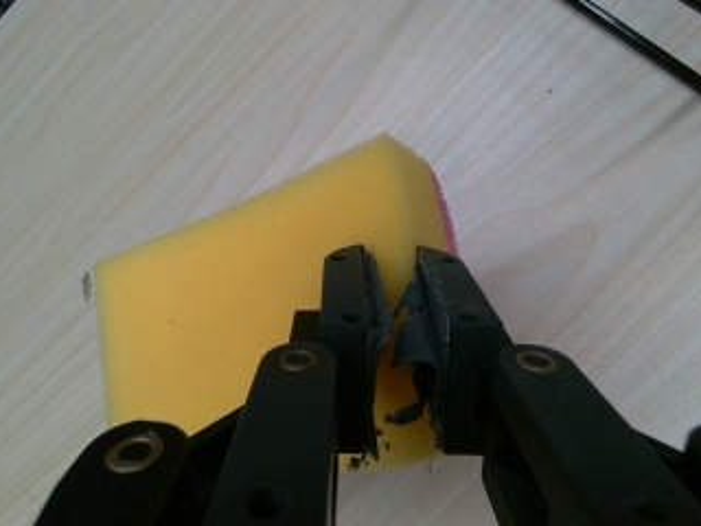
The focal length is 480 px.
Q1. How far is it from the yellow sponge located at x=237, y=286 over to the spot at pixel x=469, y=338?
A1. Roughly 76 millimetres.

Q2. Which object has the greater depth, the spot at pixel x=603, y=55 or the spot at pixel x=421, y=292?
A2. The spot at pixel x=603, y=55.

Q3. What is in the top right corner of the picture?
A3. It is part of a thin, black, rod-like or cable-like object lying on the surface.

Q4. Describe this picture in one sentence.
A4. A black gripper with worn, torn padding on its fingers is positioned over a yellow sponge on a pale wood-grain surface.

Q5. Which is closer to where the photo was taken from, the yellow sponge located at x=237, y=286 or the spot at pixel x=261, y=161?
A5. The yellow sponge located at x=237, y=286.

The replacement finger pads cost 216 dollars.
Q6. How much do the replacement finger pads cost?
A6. The replacement finger pads cost 216 dollars.

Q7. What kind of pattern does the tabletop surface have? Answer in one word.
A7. Woodgrain

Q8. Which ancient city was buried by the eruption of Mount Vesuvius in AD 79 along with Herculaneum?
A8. Pompeii was buried by the eruption along with Herculaneum.

